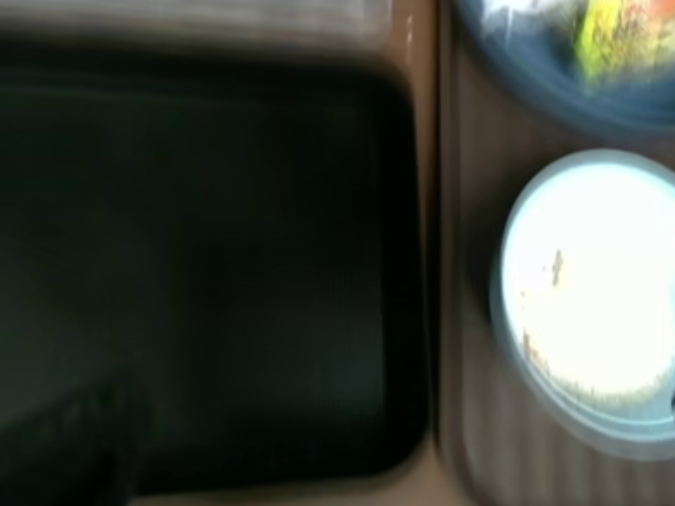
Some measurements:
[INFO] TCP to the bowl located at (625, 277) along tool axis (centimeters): 16.9
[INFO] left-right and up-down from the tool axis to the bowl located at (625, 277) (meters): right: 0.110 / down: 0.089
